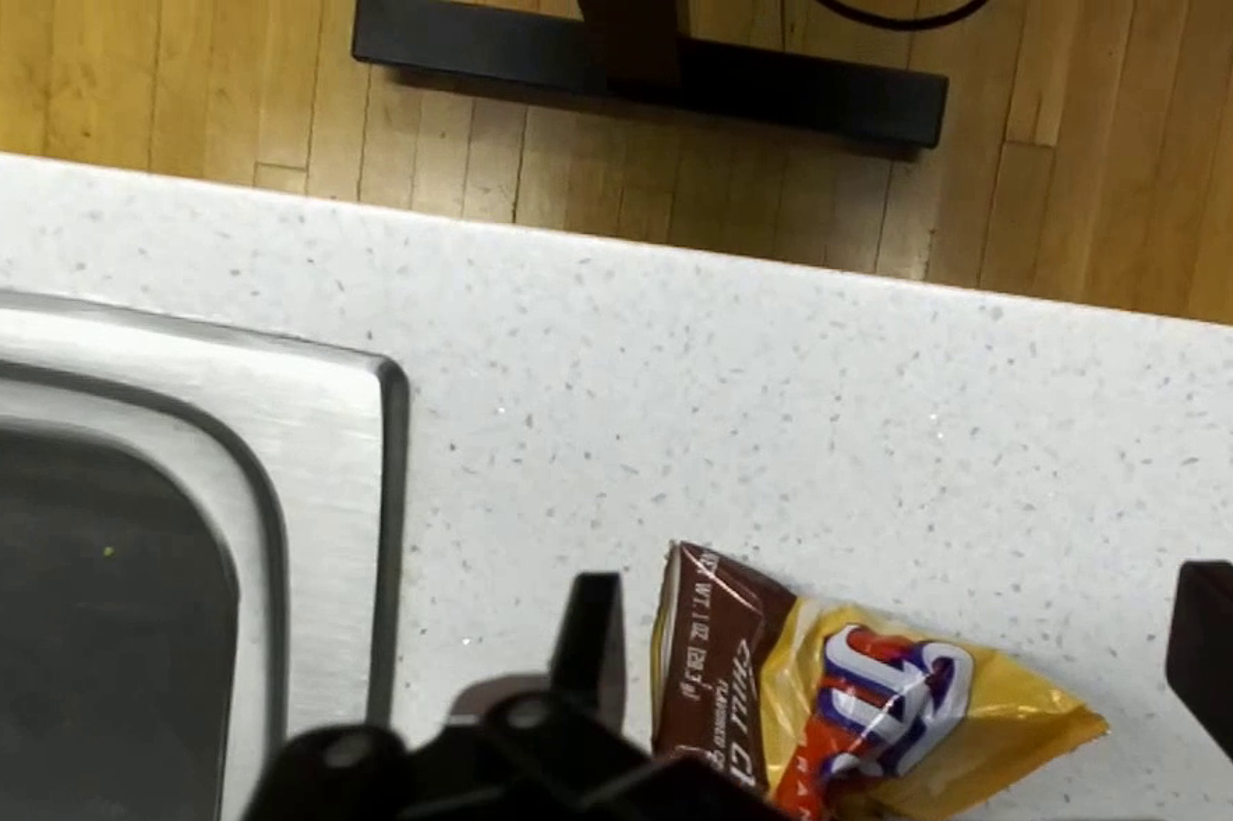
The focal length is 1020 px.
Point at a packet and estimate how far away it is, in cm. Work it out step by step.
Pixel: (872, 719)
Endpoints: (652, 648), (1018, 778)
Span in the image = sqrt((1018 - 652)^2 + (778 - 648)^2) = 388 px
Actual span: about 10.3 cm
Depth = focal length * actual span / span in the image = 1020 * 10.3 / 388 = 27.1 cm
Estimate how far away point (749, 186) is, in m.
1.14
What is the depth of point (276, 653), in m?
0.31
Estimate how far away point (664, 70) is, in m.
1.00
